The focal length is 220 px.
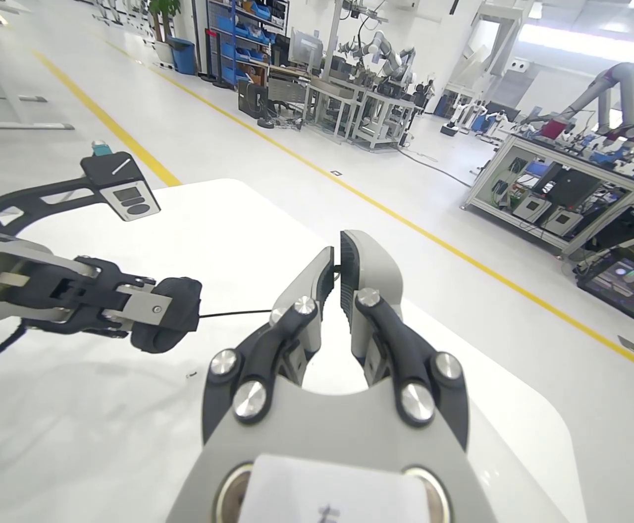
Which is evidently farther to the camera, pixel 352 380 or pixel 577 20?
pixel 577 20

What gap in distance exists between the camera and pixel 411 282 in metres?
1.61

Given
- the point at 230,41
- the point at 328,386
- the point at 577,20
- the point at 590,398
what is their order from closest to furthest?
the point at 328,386 → the point at 590,398 → the point at 230,41 → the point at 577,20

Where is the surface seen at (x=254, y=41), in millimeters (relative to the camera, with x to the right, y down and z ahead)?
(-1550, -3847, 4186)

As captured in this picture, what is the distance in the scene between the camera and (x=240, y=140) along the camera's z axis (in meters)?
2.74

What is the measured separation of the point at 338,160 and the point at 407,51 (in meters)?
2.49

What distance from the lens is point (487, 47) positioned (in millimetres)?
5477

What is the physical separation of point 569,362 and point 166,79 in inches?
238.90

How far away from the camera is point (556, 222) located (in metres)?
2.46

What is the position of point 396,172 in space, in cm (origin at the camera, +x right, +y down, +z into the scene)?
(90.2, -108.5, 332.5)

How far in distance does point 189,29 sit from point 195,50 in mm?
321

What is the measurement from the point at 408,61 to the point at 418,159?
161.2 cm

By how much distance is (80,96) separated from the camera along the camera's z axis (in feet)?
7.93

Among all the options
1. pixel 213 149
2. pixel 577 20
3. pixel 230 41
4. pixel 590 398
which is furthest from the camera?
pixel 577 20

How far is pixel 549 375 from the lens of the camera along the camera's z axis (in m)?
1.28

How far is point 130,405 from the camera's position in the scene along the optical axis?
0.872ft

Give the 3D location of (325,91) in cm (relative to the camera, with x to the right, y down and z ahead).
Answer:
(-17.3, -250.8, 360.5)

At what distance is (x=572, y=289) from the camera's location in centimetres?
205.2

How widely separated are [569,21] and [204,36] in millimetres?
7503

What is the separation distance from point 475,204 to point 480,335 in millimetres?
2016

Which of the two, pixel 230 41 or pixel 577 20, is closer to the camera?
pixel 230 41

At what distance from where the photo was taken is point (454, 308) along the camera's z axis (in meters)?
1.51

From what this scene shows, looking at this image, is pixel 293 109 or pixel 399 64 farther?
pixel 293 109
